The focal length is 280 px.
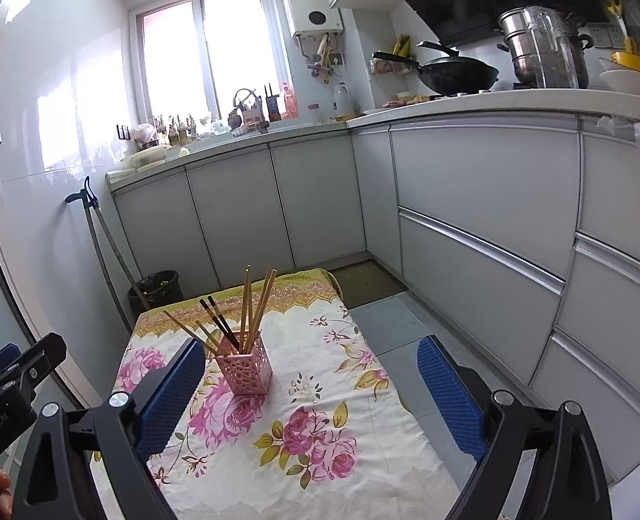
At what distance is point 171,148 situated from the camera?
136.8 cm

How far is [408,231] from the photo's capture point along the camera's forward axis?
1029 millimetres

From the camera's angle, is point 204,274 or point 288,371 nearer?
point 288,371

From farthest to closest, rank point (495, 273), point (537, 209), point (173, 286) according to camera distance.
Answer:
1. point (173, 286)
2. point (495, 273)
3. point (537, 209)

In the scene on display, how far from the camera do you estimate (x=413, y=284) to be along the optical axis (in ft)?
3.629

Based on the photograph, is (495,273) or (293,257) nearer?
(495,273)

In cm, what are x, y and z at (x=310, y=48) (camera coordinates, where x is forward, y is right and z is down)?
(146.1, -4.8, -139.7)

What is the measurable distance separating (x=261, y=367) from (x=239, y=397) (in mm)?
80

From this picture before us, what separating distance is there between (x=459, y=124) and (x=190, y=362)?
0.744 meters

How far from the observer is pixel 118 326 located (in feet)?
2.865

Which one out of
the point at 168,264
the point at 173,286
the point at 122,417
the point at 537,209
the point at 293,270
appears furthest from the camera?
the point at 293,270

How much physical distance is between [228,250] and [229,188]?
0.301m

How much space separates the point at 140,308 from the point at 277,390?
0.861 meters

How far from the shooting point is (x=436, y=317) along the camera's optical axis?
1020 millimetres

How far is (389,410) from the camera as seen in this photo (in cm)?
37.9

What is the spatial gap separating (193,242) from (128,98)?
120.1cm

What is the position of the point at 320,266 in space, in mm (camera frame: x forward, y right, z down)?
(1487, 0, 34)

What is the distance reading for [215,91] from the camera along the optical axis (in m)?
1.574

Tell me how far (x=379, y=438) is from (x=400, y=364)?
55.1 cm

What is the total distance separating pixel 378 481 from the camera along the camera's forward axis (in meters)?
0.271

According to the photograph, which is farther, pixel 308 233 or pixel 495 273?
pixel 308 233

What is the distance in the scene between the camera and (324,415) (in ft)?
1.296

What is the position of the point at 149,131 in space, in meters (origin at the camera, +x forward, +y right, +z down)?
(1.414, -1.086, -0.829)
